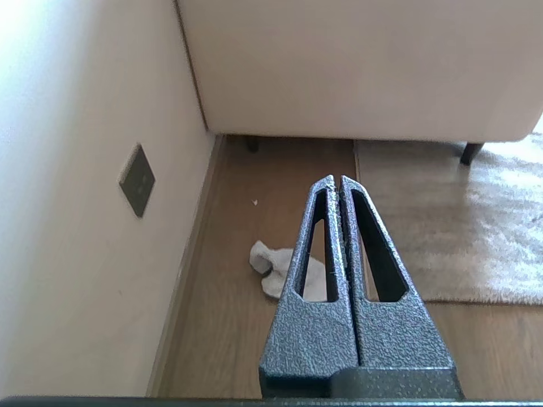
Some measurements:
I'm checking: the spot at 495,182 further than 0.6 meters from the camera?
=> Yes.
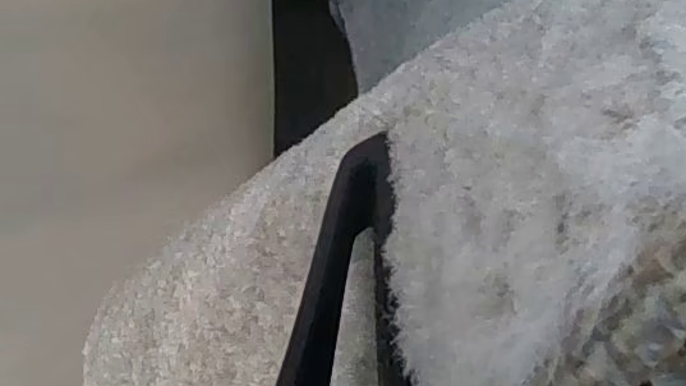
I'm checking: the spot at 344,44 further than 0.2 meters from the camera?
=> Yes.
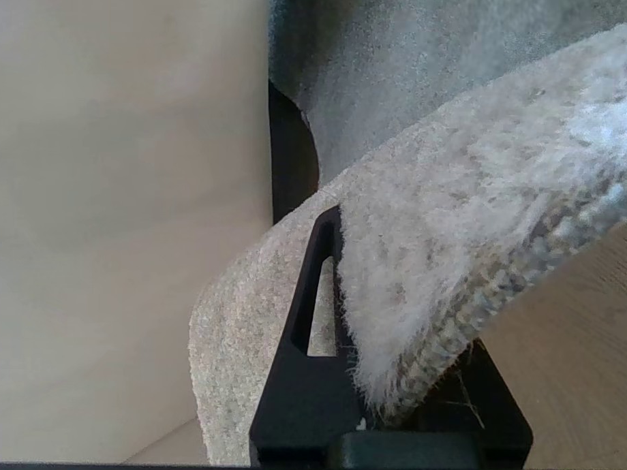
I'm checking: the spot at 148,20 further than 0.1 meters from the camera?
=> Yes.
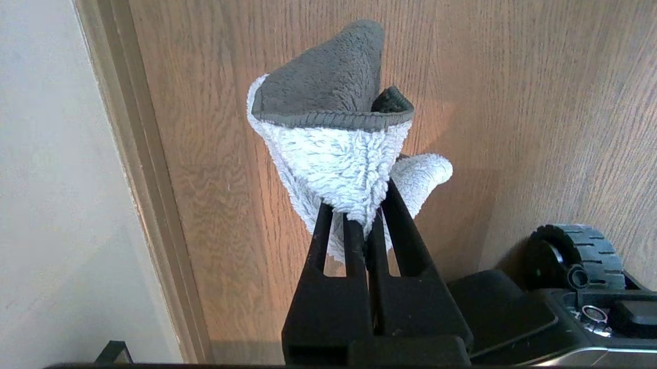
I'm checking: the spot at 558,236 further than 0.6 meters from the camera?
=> No.
